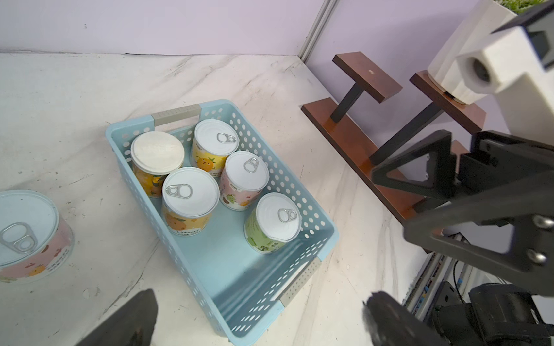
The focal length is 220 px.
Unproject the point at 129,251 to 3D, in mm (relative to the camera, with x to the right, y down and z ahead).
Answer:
(-195, 97, 277)

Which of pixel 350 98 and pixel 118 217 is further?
pixel 350 98

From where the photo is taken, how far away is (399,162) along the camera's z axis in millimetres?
234

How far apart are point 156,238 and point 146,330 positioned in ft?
0.82

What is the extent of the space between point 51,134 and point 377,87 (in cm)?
61.7

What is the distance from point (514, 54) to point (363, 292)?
37.6 centimetres

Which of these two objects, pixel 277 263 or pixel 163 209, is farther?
pixel 277 263

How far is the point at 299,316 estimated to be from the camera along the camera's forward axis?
0.33m

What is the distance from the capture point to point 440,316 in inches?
16.30

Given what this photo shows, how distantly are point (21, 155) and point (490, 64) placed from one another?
1.661 feet

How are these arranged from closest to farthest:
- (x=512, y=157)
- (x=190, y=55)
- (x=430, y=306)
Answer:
(x=512, y=157) → (x=430, y=306) → (x=190, y=55)

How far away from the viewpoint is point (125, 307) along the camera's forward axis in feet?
0.25

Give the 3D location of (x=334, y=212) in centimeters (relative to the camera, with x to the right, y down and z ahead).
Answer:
(12.1, 8.0, 48.2)

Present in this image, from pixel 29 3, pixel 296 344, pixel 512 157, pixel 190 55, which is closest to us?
pixel 512 157

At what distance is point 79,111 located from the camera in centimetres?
35.1

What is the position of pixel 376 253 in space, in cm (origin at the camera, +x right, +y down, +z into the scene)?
(20.7, 15.9, 47.2)

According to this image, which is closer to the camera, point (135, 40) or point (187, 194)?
point (187, 194)

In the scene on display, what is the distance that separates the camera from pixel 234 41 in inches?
24.44

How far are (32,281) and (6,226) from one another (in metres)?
0.07

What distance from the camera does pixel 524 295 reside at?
0.34 metres

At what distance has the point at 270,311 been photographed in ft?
0.77

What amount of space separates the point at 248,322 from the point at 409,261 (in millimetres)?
412

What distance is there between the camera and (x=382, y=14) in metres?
0.65
